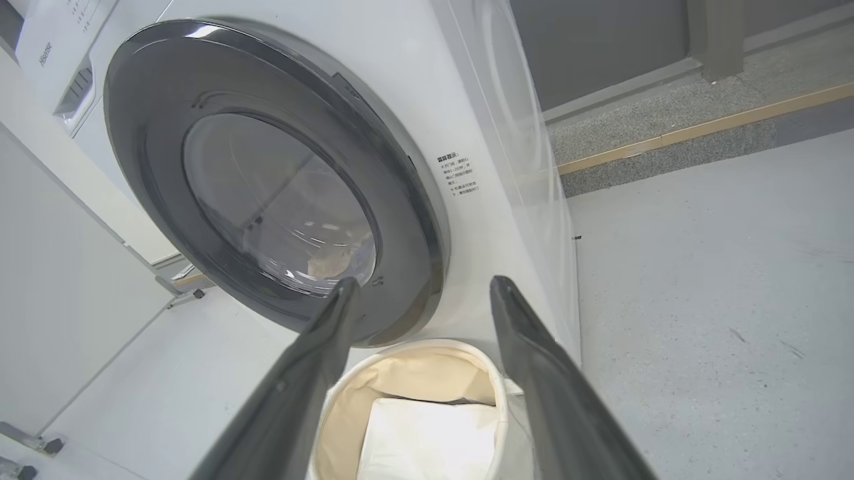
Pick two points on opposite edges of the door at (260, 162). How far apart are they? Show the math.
Physical size ≈ 43.5 cm
Endpoints: (148, 26), (402, 334)
Size in the image = √((402 - 148)² + (334 - 26)²) = 399 px
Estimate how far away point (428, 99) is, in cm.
29.9
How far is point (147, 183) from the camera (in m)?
0.431
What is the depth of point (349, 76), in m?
0.296
